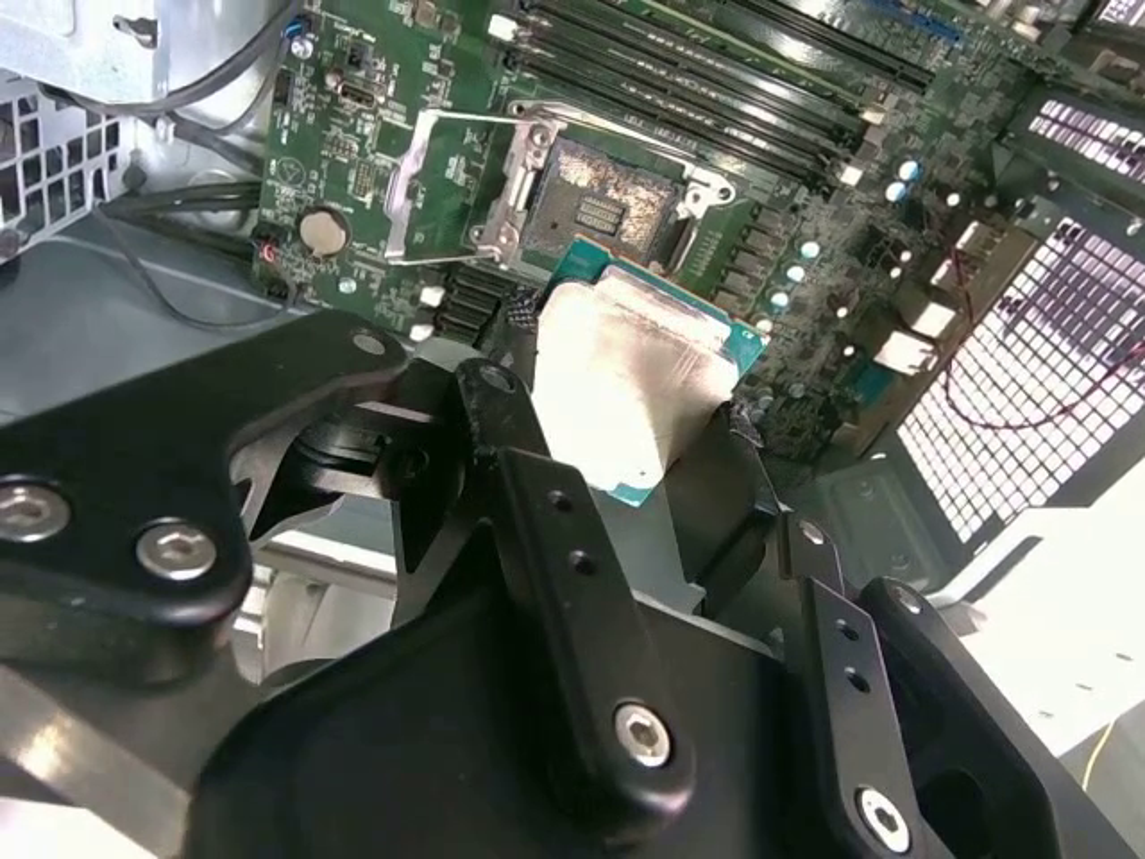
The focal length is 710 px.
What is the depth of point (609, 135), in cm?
29.2
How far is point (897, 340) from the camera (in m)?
0.314
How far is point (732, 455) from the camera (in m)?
0.135
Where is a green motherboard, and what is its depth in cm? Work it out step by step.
Location: (789, 160)
Endpoints: (303, 44), (944, 252)
Size in the image = √((944 − 303)² + (252 − 44)²) = 674 px
Real size ≈ 28.1 cm
Depth = focal length × real size ÷ size in the image = 710 × 28.1 ÷ 674 = 29.6 cm
